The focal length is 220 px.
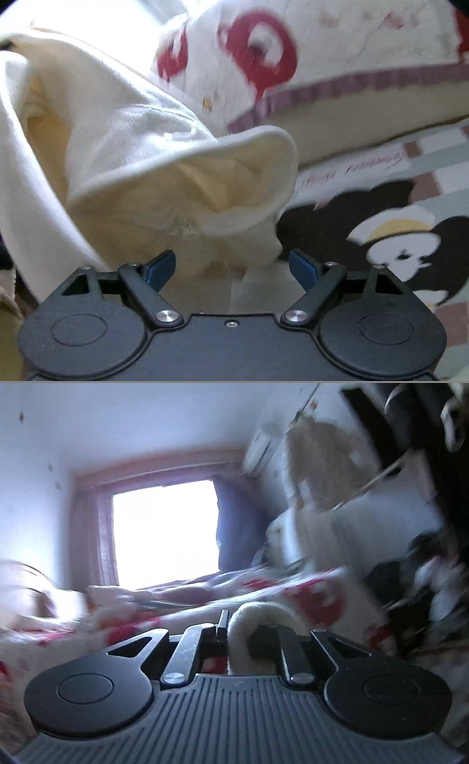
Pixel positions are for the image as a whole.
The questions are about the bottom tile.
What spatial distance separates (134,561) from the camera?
8.495 feet

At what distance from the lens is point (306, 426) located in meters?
1.187

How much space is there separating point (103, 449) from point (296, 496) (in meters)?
2.506

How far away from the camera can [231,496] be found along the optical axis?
2.630 m

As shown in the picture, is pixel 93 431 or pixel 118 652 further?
pixel 93 431

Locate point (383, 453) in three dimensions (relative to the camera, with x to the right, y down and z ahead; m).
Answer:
(0.808, -0.626, 0.898)

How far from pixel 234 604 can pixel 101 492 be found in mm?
2939

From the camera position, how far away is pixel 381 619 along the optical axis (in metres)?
0.765

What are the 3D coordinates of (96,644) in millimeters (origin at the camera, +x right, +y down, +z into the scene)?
(-444, 247, 548)

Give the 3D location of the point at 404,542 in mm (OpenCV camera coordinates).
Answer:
(998, -141, 1032)

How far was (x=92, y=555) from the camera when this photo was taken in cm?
235.6

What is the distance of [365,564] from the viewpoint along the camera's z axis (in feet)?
4.559

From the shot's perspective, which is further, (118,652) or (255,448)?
(255,448)

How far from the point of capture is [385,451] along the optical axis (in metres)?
0.882

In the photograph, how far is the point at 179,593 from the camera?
3.220ft

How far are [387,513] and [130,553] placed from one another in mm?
2766

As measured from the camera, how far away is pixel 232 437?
2622mm

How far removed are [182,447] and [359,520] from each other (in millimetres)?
2402

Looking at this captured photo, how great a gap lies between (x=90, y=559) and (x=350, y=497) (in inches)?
112.23

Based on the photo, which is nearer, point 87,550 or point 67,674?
point 67,674

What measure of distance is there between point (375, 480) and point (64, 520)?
10.725 ft

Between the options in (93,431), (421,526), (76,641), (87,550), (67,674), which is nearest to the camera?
(67,674)

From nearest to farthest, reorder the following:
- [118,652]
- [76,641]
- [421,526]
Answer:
[118,652] → [76,641] → [421,526]
